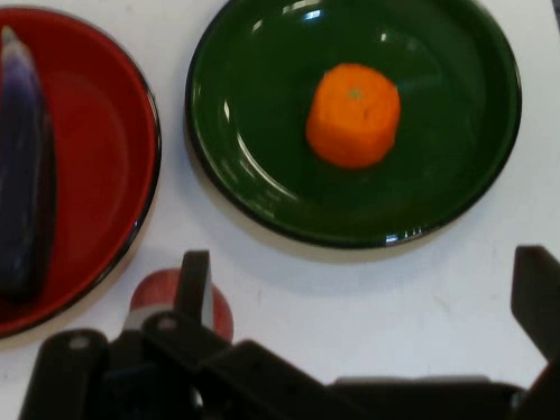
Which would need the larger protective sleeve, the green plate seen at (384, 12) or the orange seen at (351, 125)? The green plate.
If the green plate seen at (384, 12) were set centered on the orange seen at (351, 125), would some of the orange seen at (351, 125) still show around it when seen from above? No.
